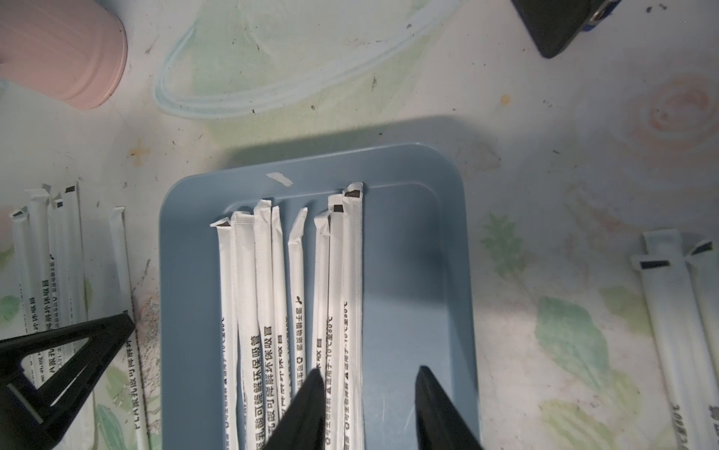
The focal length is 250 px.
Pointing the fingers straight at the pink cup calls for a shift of 23.4 cm to the left and 12.4 cm up.
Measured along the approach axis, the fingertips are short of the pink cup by 17.3 cm.
